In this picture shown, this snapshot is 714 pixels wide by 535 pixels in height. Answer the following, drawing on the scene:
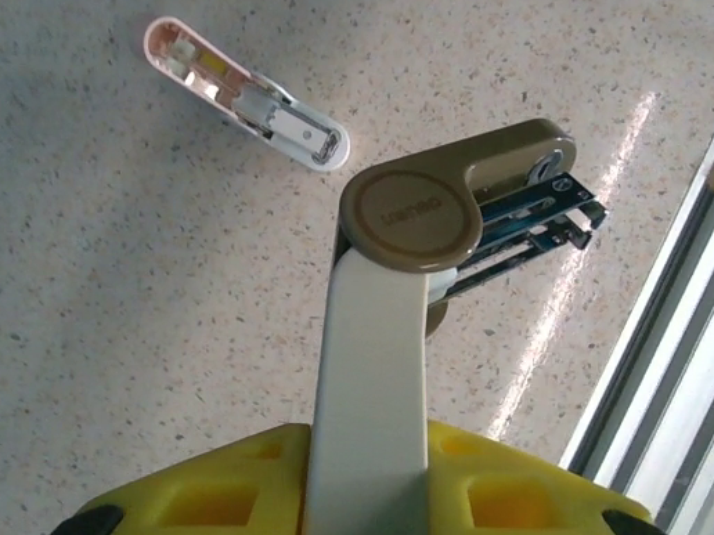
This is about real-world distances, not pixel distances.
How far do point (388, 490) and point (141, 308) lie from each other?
25.0 centimetres

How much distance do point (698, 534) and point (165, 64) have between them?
353 mm

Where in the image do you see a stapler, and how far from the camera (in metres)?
[246,94], 0.259 metres

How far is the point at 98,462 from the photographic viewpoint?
0.294 meters

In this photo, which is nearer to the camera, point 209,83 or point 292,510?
point 292,510

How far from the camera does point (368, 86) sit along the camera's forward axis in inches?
10.98

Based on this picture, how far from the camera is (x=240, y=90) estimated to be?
0.846 feet

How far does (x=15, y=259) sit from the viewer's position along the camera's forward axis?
0.288m

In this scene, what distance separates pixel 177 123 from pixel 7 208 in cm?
10.4

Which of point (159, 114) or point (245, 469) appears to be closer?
point (245, 469)

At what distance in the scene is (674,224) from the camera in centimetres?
28.0

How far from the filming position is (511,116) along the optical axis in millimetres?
278

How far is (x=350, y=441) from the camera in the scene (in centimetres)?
7.2

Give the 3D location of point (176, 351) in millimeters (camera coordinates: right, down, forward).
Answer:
(-97, 45, 289)

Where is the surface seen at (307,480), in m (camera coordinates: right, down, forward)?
(-0.006, 0.027, 0.069)

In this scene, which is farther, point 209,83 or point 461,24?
point 461,24

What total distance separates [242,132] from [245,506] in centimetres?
23.9

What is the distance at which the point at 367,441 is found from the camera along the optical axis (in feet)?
0.236
